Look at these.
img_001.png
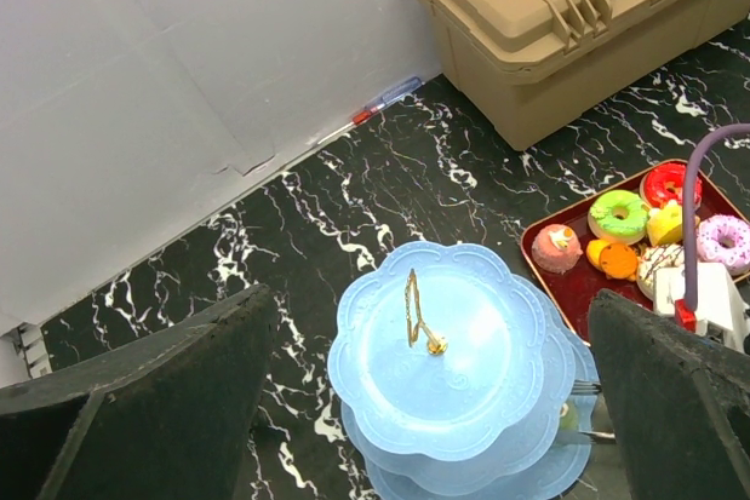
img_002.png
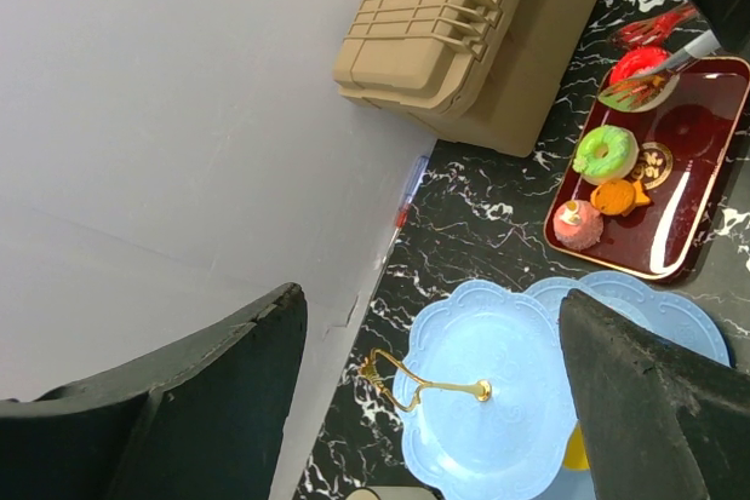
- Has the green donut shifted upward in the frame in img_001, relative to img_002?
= no
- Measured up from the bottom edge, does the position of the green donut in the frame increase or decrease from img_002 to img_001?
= decrease
